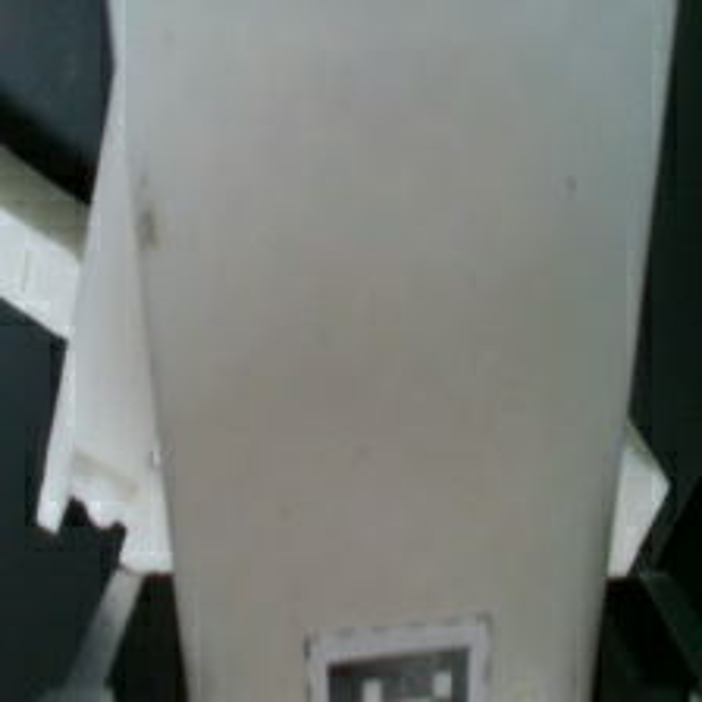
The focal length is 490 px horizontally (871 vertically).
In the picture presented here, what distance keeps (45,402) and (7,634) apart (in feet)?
0.290

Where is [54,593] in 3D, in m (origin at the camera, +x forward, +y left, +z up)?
(0.261, 0.158, -0.074)

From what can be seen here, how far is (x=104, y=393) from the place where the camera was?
9.1 cm

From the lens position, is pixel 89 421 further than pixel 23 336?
No

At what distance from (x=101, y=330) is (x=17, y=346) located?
17.4cm

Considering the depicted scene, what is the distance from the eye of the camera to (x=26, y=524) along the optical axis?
0.815 feet

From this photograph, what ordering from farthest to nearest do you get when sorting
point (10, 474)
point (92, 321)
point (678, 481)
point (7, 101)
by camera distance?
point (678, 481), point (10, 474), point (7, 101), point (92, 321)

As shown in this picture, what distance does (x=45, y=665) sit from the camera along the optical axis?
0.890 feet

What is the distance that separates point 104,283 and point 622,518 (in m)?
0.109

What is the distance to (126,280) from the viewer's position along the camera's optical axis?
0.087 meters

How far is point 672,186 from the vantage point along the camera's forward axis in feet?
0.783

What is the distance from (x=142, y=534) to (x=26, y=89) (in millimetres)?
152

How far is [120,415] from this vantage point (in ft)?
0.302

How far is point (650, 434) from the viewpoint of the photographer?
27.5 cm

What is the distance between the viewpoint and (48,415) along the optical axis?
9.25 inches

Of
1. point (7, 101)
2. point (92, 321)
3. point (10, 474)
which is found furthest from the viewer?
point (10, 474)

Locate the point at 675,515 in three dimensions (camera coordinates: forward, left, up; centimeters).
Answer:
(29.2, -18.8, -5.6)

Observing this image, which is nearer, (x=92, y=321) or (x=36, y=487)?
(x=92, y=321)

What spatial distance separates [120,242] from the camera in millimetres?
85

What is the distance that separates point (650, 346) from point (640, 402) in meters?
0.019

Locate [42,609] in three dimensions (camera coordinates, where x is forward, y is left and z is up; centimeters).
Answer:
(26.3, 16.6, -7.9)

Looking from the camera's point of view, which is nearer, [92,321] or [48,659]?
[92,321]
